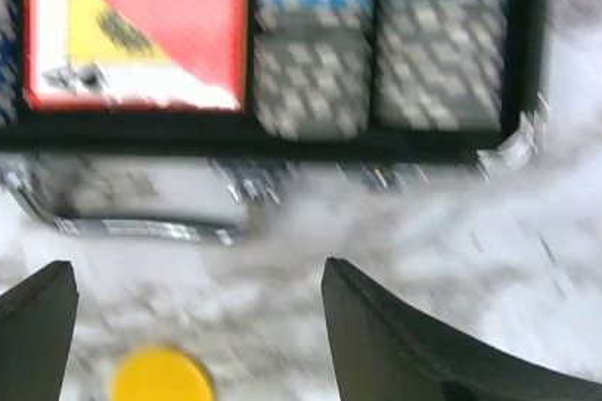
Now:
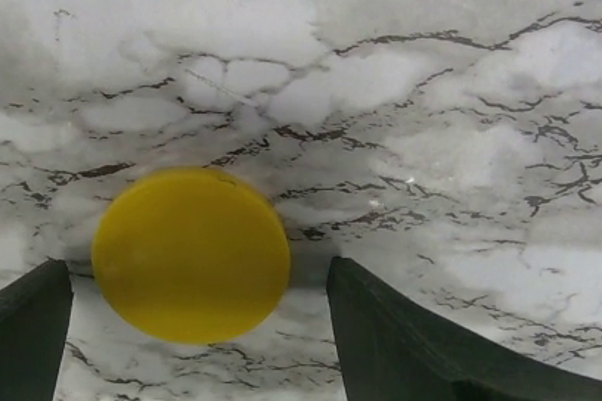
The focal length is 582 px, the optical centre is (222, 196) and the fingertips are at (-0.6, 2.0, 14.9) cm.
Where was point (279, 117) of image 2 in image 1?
[199, 317]
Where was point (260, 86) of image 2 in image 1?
[187, 301]
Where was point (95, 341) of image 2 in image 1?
out of view
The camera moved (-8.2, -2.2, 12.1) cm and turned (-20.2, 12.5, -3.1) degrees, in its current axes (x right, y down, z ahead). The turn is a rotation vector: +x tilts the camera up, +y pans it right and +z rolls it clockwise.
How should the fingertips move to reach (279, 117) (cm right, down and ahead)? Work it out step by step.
Match in image 1: (199, 317)
Lens distortion: small
Corrected for the turn = (199, 317) rotated by (20.2, -12.5, 3.1) degrees = (67, 104)
Shift in x = 67 - 279 = -212 px
Pixels from centre = 67 - 222 = -155 px
Depth = (focal length · move right - pixels from centre · move ahead) / shift = (582 · (-8.2) - (-155) · 12.1) / (-212) = (-4772.4 - (-1875.5)) / (-212) = -2896.9 / (-212) = 13.7 cm
Right of the camera = (x - centre x) · depth / focal length = (279 - 222) · 13.7 / 582 = 1.3 cm
Down from the camera = (y - centre y) · depth / focal length = (117 - 196) · 13.7 / 582 = -1.9 cm
Offset = (right, down, depth) - fingertips = (1.3, -1.9, 13.7) - (-0.6, 2.0, 14.9) = (1.9, -3.9, -1.2) cm
Would the fingertips close on that exact spot? no
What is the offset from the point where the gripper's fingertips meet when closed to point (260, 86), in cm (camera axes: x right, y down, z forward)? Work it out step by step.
Match in image 1: (187, 301)
Lens distortion: small
Corrected for the turn = (187, 301) rotated by (20.2, -12.5, 3.1) degrees = (54, 87)
Shift in x = 54 - 260 = -206 px
Pixels from centre = 54 - 222 = -168 px
Depth = (focal length · move right - pixels from centre · move ahead) / shift = (582 · (-8.2) - (-168) · 12.1) / (-206) = (-4772.4 - (-2032.8)) / (-206) = -2739.6 / (-206) = 13.3 cm
Right of the camera = (x - centre x) · depth / focal length = (260 - 222) · 13.3 / 582 = 0.9 cm
Down from the camera = (y - centre y) · depth / focal length = (86 - 196) · 13.3 / 582 = -2.5 cm
Offset = (right, down, depth) - fingertips = (0.9, -2.5, 13.3) - (-0.6, 2.0, 14.9) = (1.5, -4.5, -1.6) cm
Would the fingertips close on that exact spot? no
